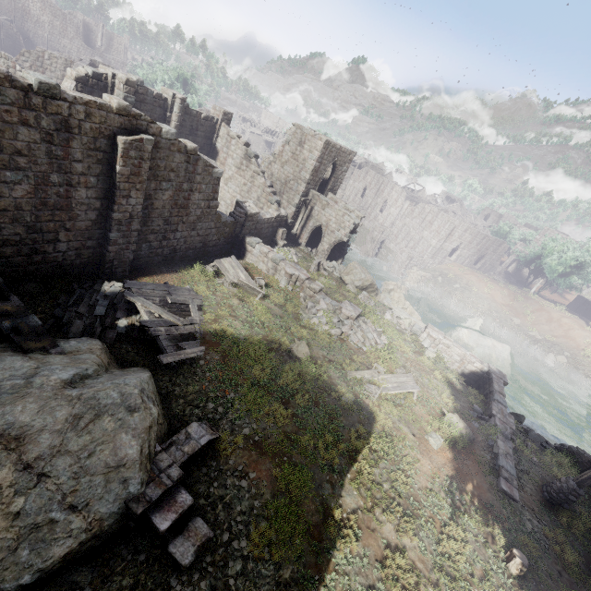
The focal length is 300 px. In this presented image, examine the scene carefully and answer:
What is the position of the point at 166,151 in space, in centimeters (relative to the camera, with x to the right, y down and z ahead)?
(-578, -644, 1325)

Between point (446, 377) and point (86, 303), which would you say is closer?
point (86, 303)

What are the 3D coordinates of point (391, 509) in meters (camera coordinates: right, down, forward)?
(3.10, 6.87, 9.49)

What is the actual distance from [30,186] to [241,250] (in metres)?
12.8

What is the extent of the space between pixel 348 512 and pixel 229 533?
367 centimetres

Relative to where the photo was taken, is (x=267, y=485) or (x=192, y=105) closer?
(x=267, y=485)

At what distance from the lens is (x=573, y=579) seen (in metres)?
9.80

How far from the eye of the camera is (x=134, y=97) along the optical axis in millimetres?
18484

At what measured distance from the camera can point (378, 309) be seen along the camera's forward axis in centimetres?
2112

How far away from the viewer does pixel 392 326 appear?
21.5 meters

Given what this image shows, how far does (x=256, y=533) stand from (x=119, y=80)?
2365 cm

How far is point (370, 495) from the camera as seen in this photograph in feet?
31.9

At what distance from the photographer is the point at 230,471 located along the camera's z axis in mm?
8781

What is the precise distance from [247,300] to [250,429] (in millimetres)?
8160

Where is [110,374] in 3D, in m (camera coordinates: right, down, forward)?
(-5.38, 2.29, 8.59)

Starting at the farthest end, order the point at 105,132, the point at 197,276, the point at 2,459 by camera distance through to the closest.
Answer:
the point at 197,276, the point at 105,132, the point at 2,459

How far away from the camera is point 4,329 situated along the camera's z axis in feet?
28.4

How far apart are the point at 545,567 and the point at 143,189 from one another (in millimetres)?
20420

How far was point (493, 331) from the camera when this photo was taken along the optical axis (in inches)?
1479

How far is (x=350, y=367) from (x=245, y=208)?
12816 mm

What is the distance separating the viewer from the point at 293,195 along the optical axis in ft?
95.6

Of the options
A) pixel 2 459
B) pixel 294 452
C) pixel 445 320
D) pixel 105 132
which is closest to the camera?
pixel 2 459

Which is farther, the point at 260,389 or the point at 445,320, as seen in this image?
the point at 445,320
